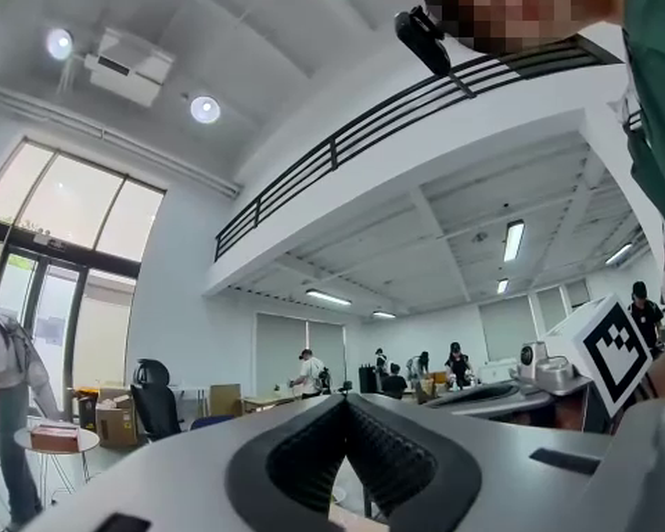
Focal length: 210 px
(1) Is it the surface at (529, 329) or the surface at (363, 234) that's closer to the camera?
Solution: The surface at (363, 234)
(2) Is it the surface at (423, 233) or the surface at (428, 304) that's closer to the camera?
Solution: The surface at (423, 233)
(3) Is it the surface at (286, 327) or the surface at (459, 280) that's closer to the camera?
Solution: The surface at (459, 280)
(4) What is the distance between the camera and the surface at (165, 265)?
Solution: 3.06 metres
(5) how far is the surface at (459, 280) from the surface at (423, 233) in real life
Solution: 1.63 metres
